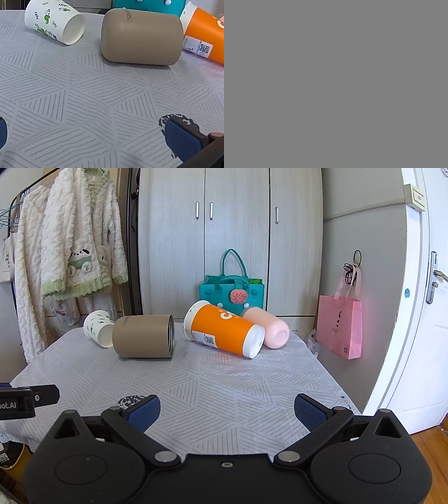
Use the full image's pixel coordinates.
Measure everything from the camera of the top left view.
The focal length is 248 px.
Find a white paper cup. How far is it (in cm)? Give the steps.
Pixel: (55, 17)
Edge pixels: (28, 4), (84, 30)
Span in the image = sqrt((84 - 28)**2 + (30 - 4)**2) = 62 px
Actual span ~ 9.9 cm
Distance = focal length * actual span / span in the image = 248 * 9.9 / 62 = 39.6 cm
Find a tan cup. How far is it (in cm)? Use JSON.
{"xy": [141, 36], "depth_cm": 31.1}
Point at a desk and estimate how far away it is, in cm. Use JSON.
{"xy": [80, 96], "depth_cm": 27.7}
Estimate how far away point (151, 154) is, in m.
0.207
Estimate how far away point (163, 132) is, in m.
0.233
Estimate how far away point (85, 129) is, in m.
0.231
